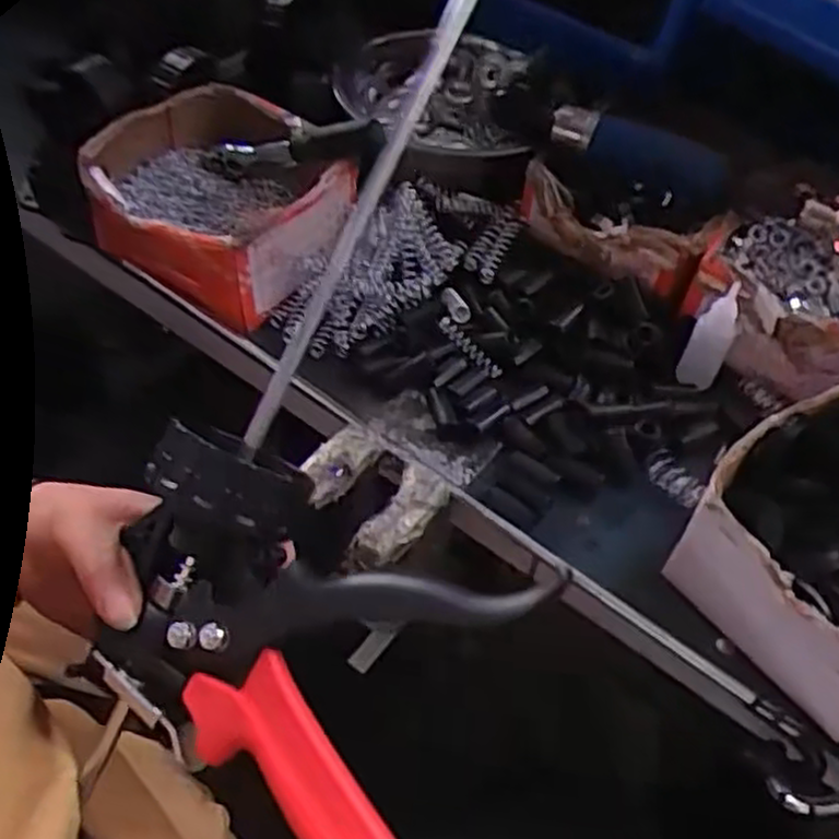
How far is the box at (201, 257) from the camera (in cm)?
60.8
